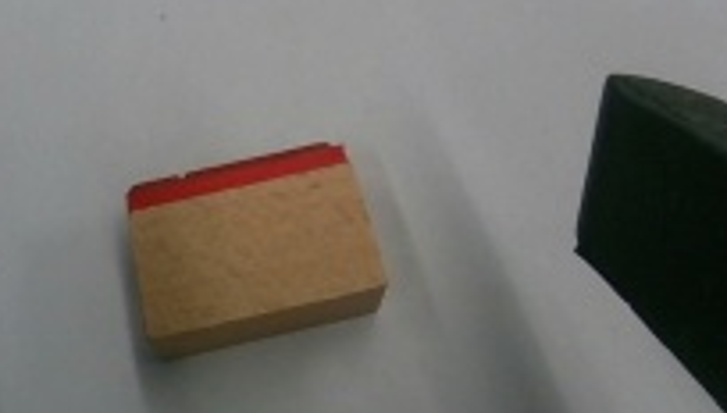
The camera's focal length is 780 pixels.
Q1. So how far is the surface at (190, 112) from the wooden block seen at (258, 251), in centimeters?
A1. Around 3.7 cm, point to point.

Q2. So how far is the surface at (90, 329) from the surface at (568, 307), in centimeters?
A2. Around 7.5 cm, point to point.

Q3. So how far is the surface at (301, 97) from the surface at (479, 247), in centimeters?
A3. Around 4.0 cm, point to point.

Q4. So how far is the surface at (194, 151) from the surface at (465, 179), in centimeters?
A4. Around 4.7 cm, point to point.

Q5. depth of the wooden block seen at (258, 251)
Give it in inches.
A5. I'd estimate 4.5 in.

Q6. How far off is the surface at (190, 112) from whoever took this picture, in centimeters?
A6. 13.8 cm or so.

